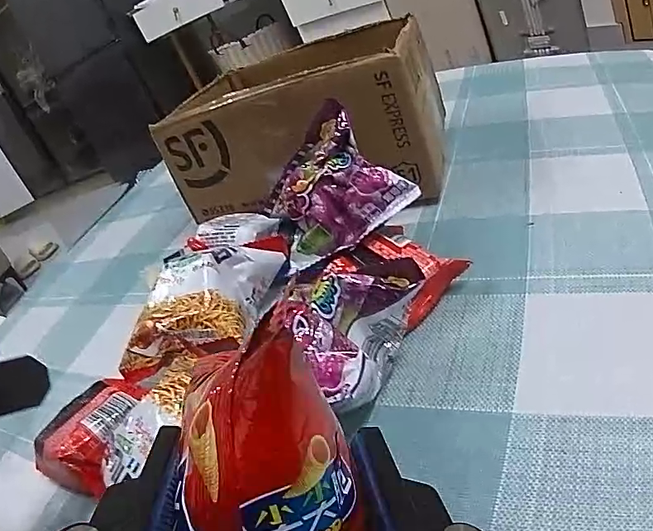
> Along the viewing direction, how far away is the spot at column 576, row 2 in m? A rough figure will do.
1.37 m
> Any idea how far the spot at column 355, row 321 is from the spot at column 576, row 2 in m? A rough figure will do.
1.69 m
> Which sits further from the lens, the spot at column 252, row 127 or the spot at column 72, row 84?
The spot at column 72, row 84
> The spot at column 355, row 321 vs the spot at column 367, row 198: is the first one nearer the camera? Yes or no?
Yes
